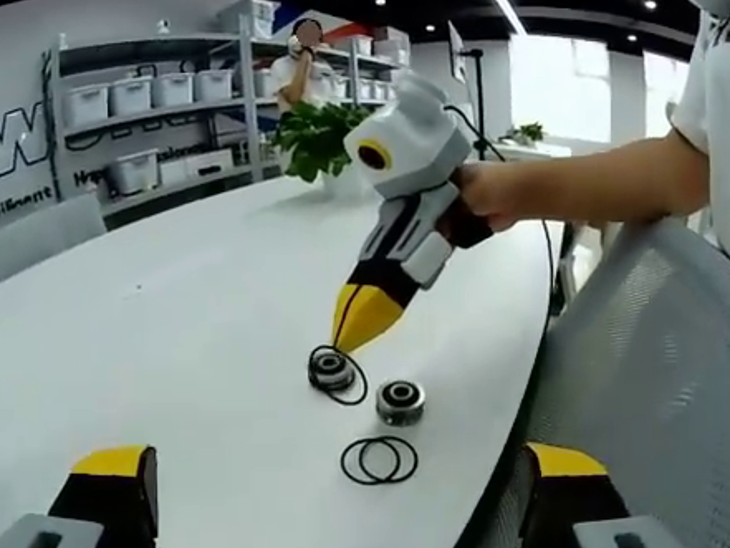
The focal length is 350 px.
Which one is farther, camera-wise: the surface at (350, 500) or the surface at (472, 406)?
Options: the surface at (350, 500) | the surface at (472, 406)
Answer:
the surface at (472, 406)
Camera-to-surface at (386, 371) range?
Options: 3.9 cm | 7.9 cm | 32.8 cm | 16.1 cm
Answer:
32.8 cm
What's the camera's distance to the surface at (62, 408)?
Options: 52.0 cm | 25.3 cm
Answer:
25.3 cm
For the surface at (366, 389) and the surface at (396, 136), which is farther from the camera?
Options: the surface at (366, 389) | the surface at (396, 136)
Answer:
the surface at (366, 389)
